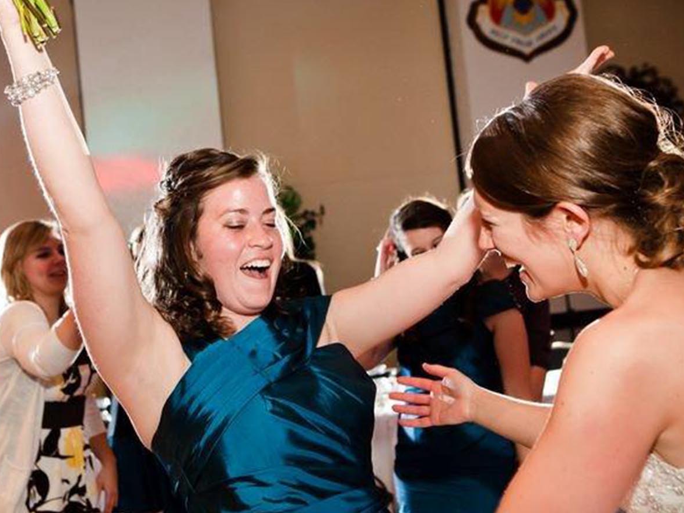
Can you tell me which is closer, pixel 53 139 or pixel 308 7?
pixel 53 139

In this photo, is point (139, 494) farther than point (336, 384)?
Yes

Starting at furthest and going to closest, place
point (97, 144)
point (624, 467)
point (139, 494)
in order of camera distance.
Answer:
point (97, 144), point (139, 494), point (624, 467)

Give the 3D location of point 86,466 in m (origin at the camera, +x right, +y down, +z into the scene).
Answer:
(-0.80, 0.66, 3.00)

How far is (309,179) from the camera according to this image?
24.4 ft

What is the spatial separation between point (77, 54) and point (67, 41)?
207 mm

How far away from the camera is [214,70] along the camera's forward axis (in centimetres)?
708

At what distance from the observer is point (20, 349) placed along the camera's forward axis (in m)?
2.78

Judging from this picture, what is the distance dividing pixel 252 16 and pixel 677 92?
3.34 m

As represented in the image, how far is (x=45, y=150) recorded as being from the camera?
53.4 inches

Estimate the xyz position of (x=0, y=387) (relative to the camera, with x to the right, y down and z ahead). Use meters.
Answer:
(-1.03, 0.40, 2.87)

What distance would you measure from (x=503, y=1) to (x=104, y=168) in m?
3.24

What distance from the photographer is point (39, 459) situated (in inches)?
114

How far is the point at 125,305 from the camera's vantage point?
4.84ft

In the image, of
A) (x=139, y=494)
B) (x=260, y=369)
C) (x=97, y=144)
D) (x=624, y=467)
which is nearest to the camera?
(x=624, y=467)

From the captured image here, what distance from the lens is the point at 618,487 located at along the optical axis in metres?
1.20

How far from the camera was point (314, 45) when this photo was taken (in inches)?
296

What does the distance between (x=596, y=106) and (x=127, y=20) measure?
6.12m

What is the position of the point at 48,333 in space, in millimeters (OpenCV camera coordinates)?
(-827, 218, 2699)

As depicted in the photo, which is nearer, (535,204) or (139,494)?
(535,204)

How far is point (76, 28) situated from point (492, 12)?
309cm

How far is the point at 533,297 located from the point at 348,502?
47cm

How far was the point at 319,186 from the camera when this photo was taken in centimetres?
744
